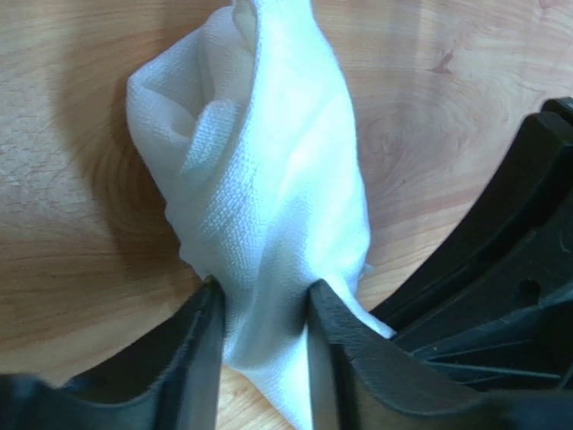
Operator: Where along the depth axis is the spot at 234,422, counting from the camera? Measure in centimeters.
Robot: Maybe 18.4 centimeters.
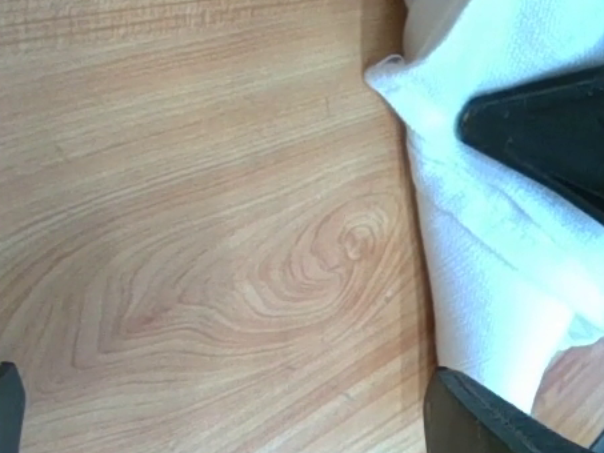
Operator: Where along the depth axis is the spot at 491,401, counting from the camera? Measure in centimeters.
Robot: Maybe 12.7 centimeters.
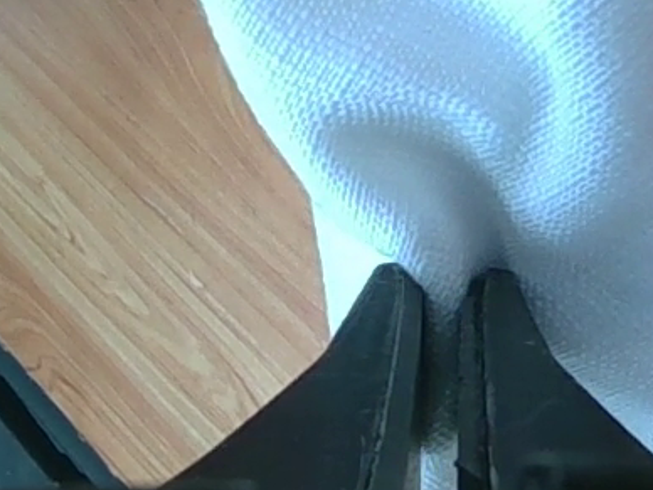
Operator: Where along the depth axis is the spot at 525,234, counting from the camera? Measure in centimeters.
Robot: Maybe 13.0 centimeters.
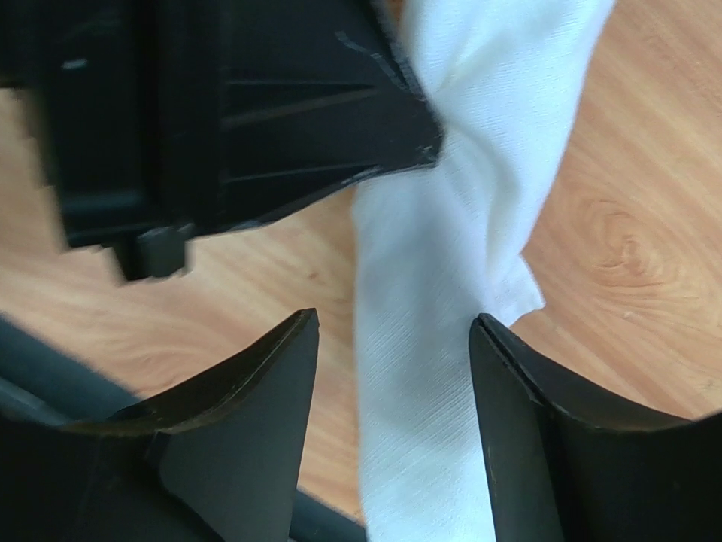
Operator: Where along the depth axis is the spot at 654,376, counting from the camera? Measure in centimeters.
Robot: Maybe 20.8 centimeters.
